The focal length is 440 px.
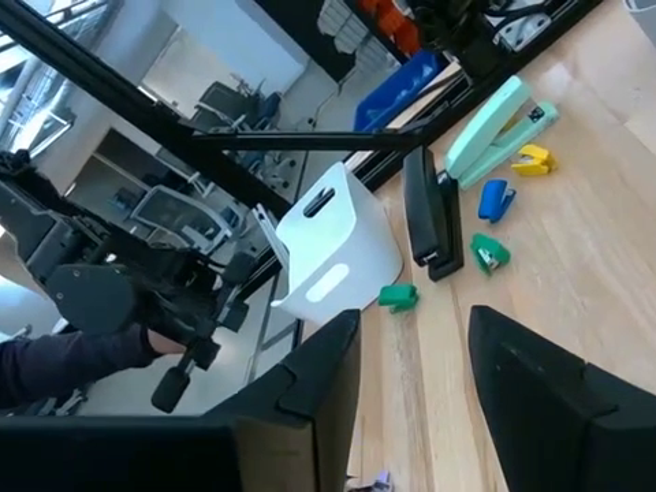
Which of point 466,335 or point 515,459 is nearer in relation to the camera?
point 515,459

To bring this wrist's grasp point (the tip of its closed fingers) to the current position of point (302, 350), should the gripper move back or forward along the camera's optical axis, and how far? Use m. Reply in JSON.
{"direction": "back", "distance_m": 0.027}

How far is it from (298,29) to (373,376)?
428.3 cm

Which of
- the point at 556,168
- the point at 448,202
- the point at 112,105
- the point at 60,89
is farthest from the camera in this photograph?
the point at 60,89

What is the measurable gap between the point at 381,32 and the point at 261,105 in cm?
255.7

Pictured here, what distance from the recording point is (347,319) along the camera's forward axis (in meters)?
0.097

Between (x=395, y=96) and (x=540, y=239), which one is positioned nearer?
(x=540, y=239)

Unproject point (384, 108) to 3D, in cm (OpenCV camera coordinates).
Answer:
(31.2, -74.1, 237.9)

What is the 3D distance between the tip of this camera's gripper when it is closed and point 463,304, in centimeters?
28.3

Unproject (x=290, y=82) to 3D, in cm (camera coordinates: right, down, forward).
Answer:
(-39.6, -178.4, 491.1)

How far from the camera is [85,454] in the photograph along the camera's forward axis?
0.037 meters

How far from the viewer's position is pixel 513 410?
7.7 centimetres

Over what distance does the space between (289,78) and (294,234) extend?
4.652 metres

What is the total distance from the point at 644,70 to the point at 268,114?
462.4cm

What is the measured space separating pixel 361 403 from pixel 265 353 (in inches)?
91.99

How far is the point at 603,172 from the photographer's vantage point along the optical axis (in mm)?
331

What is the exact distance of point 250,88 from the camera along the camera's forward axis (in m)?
4.895

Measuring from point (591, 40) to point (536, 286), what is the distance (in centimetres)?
30.4

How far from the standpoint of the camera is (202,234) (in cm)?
362.1

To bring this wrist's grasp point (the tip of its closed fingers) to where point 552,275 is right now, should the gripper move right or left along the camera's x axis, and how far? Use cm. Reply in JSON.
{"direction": "right", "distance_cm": 14.7}

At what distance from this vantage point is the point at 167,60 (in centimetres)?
475.2

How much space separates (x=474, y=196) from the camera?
0.447 m

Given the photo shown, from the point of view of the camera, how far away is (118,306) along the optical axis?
34.2cm

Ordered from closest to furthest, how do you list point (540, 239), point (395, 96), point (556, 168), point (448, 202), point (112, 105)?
point (540, 239) < point (556, 168) < point (448, 202) < point (112, 105) < point (395, 96)

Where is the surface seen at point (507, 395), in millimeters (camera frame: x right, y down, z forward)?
(33, 28, 79)

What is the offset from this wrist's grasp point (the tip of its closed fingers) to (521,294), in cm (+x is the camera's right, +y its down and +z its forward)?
(12.8, 1.8, 22.1)

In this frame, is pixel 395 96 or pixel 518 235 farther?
pixel 395 96
